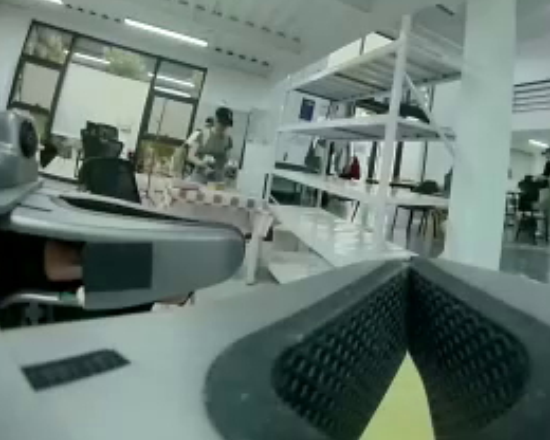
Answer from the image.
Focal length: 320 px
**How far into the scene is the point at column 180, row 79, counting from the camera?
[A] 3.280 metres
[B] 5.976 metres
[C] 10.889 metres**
B

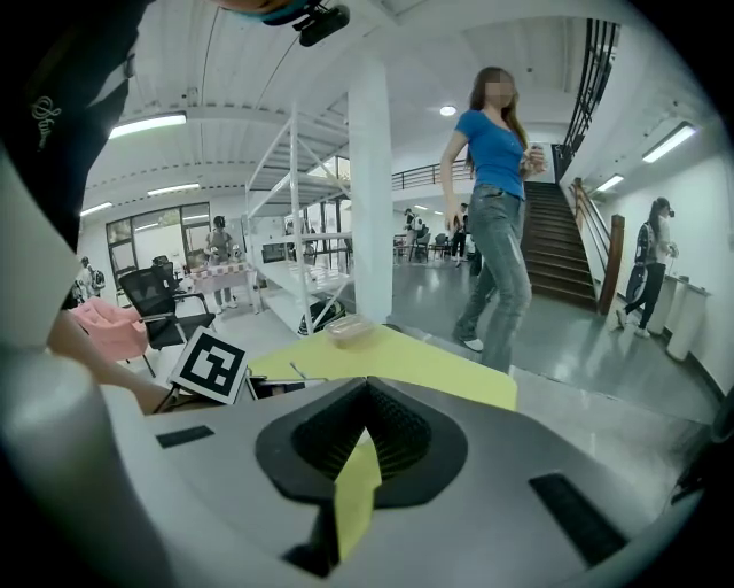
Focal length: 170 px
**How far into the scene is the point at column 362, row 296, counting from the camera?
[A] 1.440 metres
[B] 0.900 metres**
A

